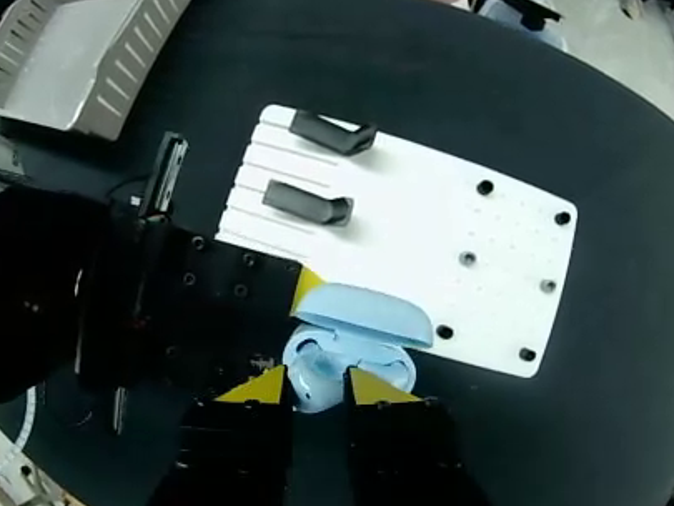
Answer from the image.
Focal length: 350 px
Operator: Tell me which of pixel (403,168) and pixel (293,380) is more distant from the lens.
Robot: pixel (403,168)
Operator: By how much does the camera's distance to pixel (523,410) exceed its distance to the open case @ (345,340)? [meters] Digits only.
Robot: 0.158
Operator: Distance of pixel (500,496) from camera < 0.57 m? Reply YES or NO.
Robot: YES
Operator: Camera-to-pixel (376,348) range? [meters] Digits only.
Robot: 0.106
Operator: i need the depth for pixel (536,87)
[meters] Digits only.
Robot: 0.283
Operator: Could you estimate how far pixel (327,25) is from the camera? [meters] Digits only.
Robot: 0.299
Operator: In three-dimensional space, how far apart are pixel (293,380) and the open case @ (345,340)? [meters] Digits only.
Robot: 0.021
